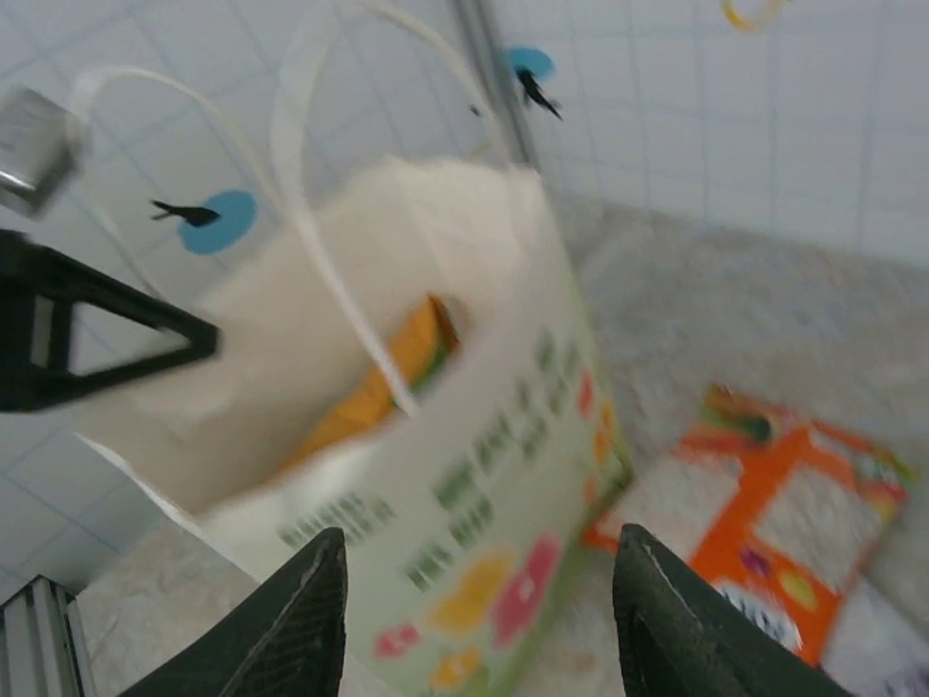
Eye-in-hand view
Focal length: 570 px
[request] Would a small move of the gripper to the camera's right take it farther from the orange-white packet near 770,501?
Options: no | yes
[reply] no
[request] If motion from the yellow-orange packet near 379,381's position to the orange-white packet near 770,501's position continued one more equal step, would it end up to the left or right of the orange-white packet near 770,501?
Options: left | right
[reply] right
